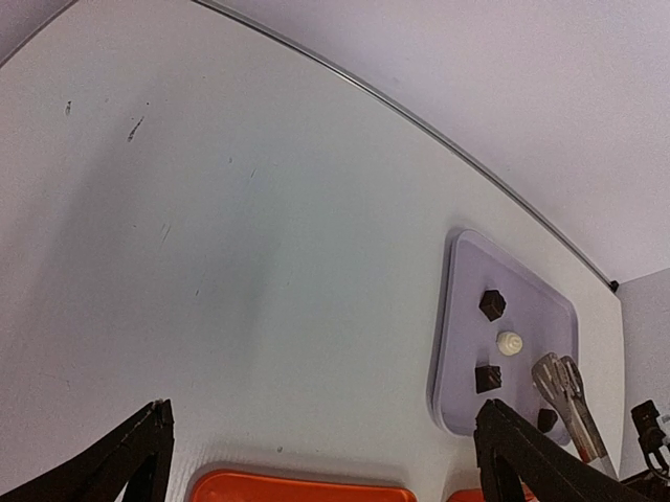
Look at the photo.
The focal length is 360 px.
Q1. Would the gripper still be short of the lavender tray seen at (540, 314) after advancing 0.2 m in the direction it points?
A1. yep

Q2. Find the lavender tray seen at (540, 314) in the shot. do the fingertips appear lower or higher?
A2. lower

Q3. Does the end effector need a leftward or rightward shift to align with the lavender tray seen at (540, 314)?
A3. right

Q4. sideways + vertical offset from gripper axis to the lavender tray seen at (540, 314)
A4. 0.293 m to the right, 0.176 m down

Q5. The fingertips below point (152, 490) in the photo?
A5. nope

